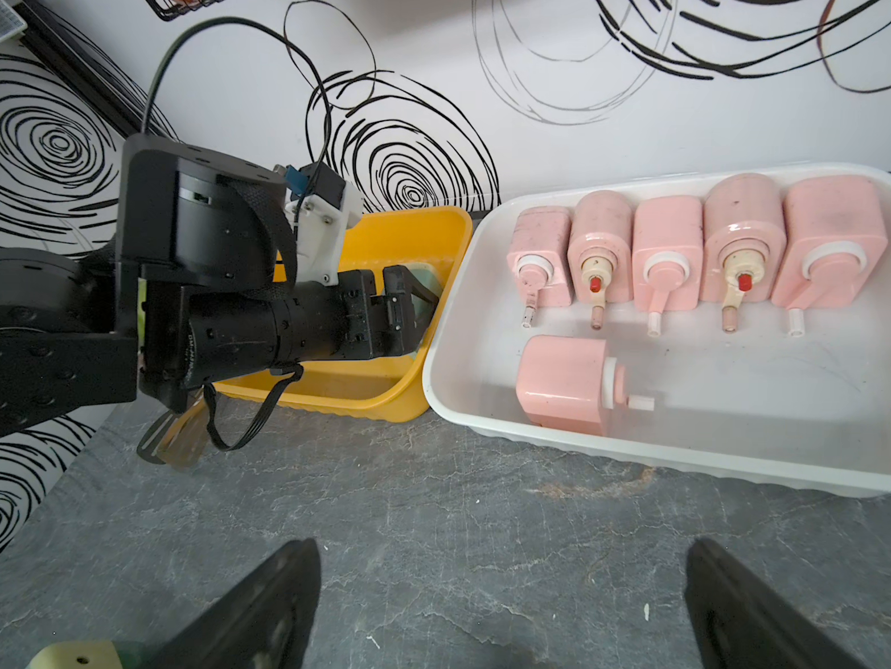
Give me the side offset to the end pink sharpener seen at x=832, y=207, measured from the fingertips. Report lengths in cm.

right 24 cm

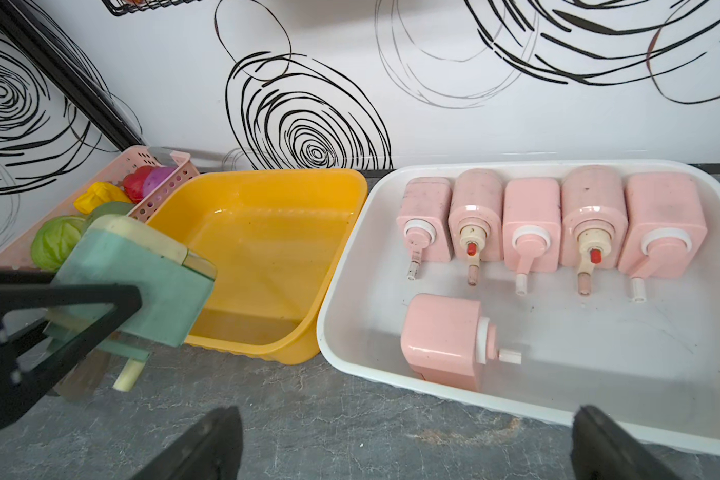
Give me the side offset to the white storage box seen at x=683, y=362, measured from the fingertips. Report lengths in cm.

right 24 cm

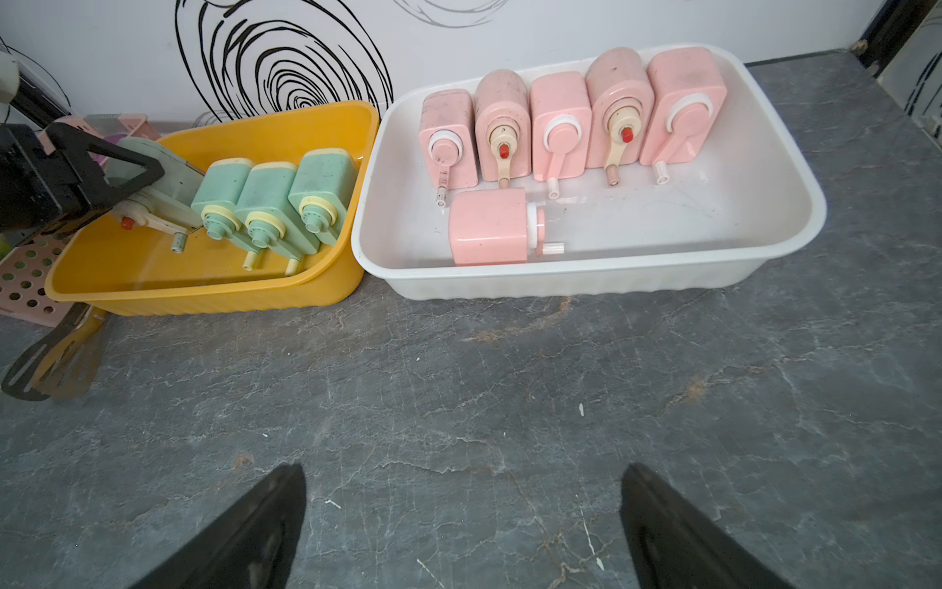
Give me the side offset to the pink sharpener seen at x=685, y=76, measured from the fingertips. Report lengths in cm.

right 20 cm

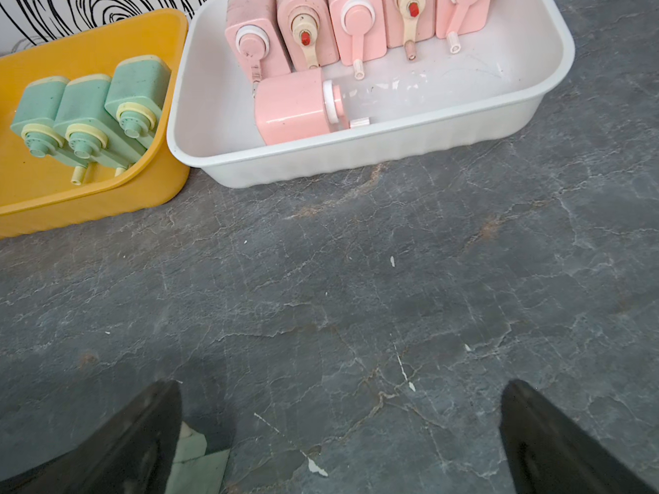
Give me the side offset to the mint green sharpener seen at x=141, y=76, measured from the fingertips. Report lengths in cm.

left 21 cm

